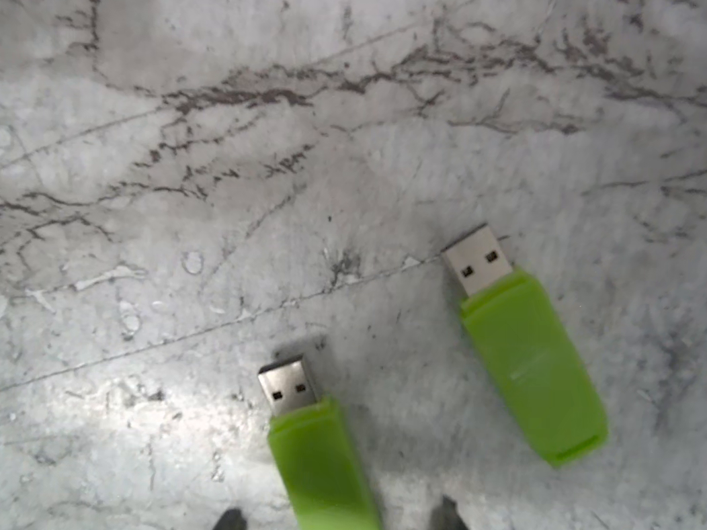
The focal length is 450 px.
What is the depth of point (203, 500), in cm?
12.5
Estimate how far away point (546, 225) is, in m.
0.107
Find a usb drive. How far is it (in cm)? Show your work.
Pixel: (515, 329)
Edge pixels: (466, 235), (581, 455)
Apparent size = sqrt((581 - 466)**2 + (455 - 235)**2) = 248 px
True size ~ 5.6 cm
Distance = focal length * true size / apparent size = 450 * 5.6 / 248 = 10.2 cm
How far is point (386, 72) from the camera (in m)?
0.104
